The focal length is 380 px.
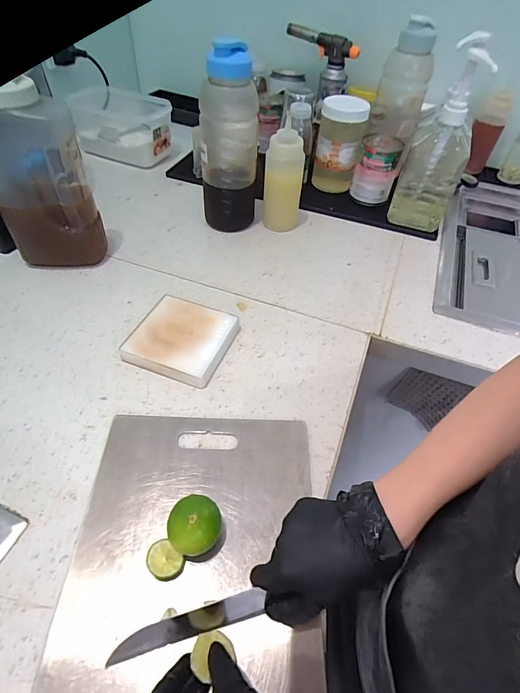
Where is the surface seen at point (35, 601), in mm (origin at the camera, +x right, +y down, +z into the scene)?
(-196, 223, 334)

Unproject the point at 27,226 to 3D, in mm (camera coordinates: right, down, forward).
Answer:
(-336, -174, 555)

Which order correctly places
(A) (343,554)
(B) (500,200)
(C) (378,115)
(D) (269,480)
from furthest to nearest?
(B) (500,200) → (C) (378,115) → (D) (269,480) → (A) (343,554)

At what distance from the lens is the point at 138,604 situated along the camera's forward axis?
0.33 m

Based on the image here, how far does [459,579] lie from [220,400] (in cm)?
30.2

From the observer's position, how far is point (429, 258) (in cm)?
69.7

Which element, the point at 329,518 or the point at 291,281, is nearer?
the point at 329,518

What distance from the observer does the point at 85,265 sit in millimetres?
616

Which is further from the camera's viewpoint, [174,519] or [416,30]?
[416,30]

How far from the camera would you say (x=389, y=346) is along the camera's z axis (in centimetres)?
56.9

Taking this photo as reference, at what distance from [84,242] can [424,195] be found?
0.60 m

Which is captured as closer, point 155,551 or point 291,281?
point 155,551

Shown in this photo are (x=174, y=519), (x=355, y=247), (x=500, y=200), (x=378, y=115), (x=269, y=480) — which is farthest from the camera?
(x=500, y=200)

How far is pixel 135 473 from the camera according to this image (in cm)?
40.8

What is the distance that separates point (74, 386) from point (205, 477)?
20.6cm

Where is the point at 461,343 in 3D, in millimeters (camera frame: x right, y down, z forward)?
(297, -5, 563)

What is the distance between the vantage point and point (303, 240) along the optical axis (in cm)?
69.9

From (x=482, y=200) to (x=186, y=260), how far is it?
69.1 cm

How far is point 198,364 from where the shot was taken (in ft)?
1.61

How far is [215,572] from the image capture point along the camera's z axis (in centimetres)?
35.5

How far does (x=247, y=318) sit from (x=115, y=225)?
324 mm

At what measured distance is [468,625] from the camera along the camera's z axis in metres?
0.23

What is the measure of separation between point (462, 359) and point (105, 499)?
19.37 inches
